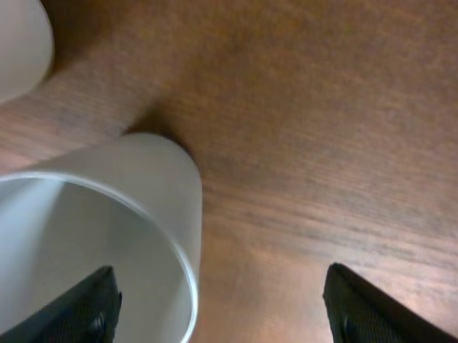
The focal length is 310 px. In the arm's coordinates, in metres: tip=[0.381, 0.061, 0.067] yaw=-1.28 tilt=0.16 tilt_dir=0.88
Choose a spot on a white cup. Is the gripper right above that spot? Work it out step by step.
White cup: at (62, 237)
Going straight down, the gripper lands at: (236, 191)
Error right in the image ~ -0.076 m
Error up in the image ~ -0.011 m
Image right, in the arm's axes = (cos(yaw), sin(yaw)) = (cos(-1.28), sin(-1.28)) = (0.287, -0.958)
Image up, in the arm's axes = (-sin(yaw), cos(yaw)) = (0.958, 0.287)
Move = error right * image right + error up * image up = -0.076 * (0.287, -0.958) + (-0.011) * (0.958, 0.287) = (-0.032, 0.070) m
Goal = tip + move = (0.381, 0.061) + (-0.032, 0.070) = (0.349, 0.131) m
Length of the move = sqrt((-0.032)**2 + 0.070**2) = 0.077 m
Lined up (within 0.02 m)? 0.077 >= 0.02, so no
